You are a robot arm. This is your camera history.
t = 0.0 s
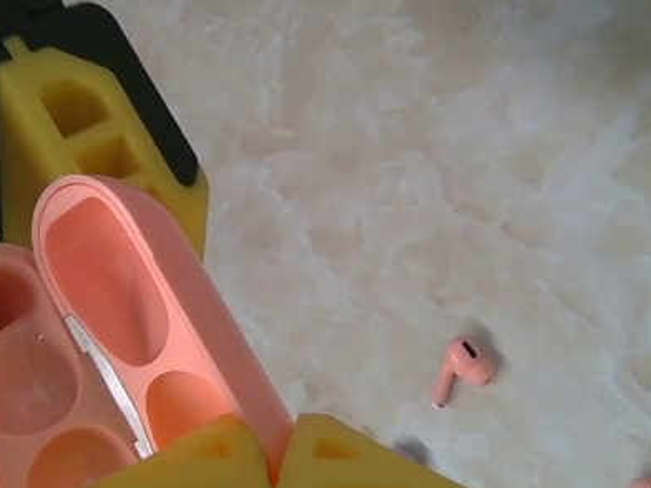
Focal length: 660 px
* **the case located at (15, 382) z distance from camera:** 94 millimeters.
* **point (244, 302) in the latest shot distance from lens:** 360 millimeters.
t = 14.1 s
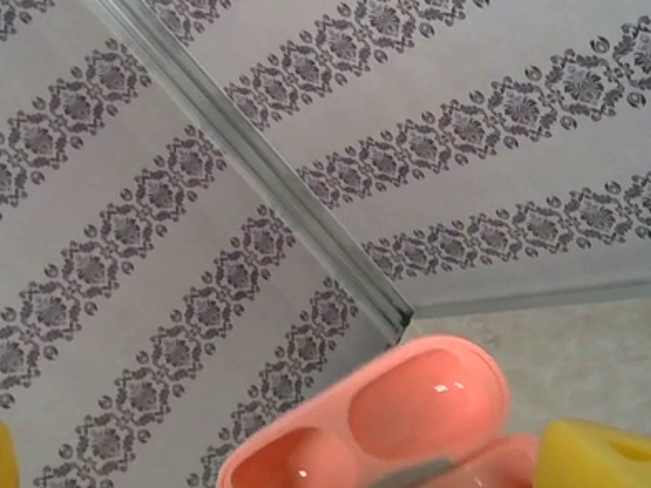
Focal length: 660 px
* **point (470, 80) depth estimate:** 597 millimeters.
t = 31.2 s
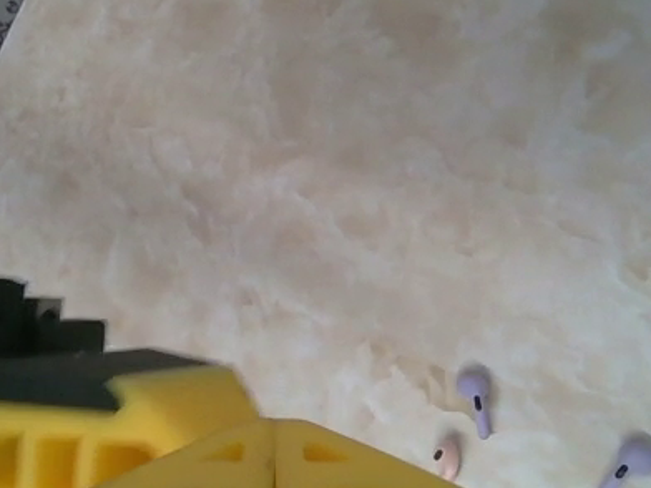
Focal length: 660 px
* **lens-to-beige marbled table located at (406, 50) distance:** 414 millimeters.
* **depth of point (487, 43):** 392 millimeters.
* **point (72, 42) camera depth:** 548 millimeters.
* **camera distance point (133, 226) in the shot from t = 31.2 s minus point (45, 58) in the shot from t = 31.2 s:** -77 millimeters.
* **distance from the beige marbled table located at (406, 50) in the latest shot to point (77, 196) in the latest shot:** 283 millimeters.
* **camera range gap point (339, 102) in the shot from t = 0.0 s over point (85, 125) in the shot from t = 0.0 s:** 253 millimeters.
